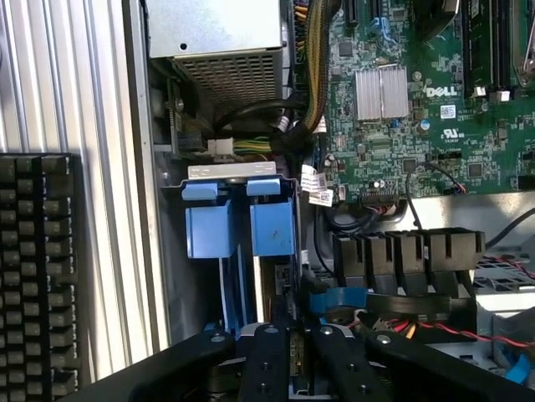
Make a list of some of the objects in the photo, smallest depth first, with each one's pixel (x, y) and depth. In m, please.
- blue drive bracket: [269, 186]; 0.162 m
- blue drive bracket: [191, 191]; 0.164 m
- blue drive bracket: [272, 224]; 0.166 m
- blue drive bracket: [211, 230]; 0.169 m
- black cable bundle: [321, 12]; 0.212 m
- black cable bundle: [251, 110]; 0.219 m
- silver heatsink: [380, 93]; 0.284 m
- green motherboard: [487, 143]; 0.292 m
- black keyboard: [42, 325]; 0.313 m

